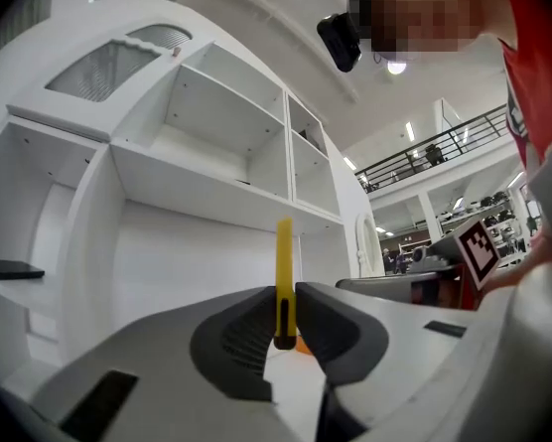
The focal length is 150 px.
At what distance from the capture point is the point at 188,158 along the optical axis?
45.3cm

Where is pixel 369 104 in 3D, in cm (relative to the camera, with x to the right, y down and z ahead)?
(268.2, -327.0, 316.4)

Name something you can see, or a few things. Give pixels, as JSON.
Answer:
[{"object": "knife", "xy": [284, 265]}]

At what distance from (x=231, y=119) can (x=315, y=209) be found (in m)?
0.41

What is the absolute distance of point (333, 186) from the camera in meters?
0.60

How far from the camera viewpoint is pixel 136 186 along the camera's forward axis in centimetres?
26.2

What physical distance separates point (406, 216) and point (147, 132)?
6041 mm

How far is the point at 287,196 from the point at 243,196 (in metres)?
0.12

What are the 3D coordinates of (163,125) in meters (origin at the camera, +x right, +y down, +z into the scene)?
(-0.404, -0.338, 0.401)

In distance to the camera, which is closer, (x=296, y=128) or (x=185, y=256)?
(x=185, y=256)

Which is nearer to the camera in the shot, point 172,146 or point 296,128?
point 172,146

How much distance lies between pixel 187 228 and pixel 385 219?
556.6cm

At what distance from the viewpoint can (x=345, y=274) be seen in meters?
0.50

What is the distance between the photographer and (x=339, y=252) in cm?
53.8

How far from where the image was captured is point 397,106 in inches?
117.42

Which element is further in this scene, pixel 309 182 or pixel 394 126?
pixel 394 126

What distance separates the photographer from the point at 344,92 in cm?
299.2

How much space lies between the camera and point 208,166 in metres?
0.51
